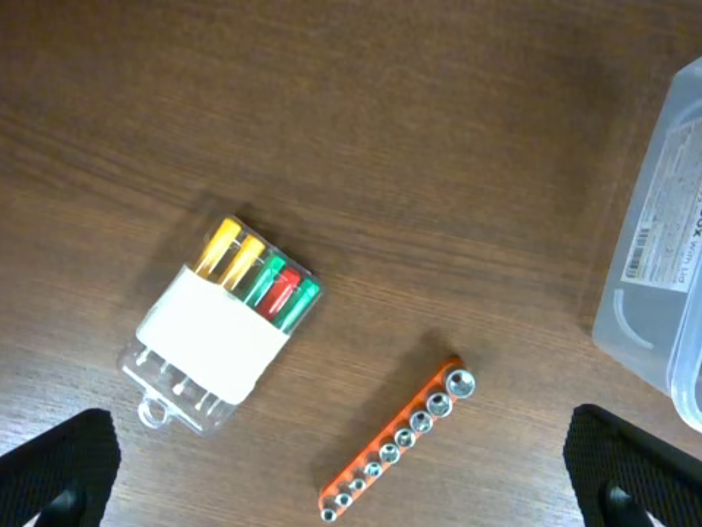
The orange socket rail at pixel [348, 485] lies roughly 20.2cm from the fingertips.
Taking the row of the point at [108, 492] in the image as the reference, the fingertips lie above it.
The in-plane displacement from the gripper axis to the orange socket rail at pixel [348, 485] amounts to 0.2cm to the right and 16.3cm down.
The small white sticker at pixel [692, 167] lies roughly 20.6cm from the fingertips.
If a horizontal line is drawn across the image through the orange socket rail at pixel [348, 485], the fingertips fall above it.
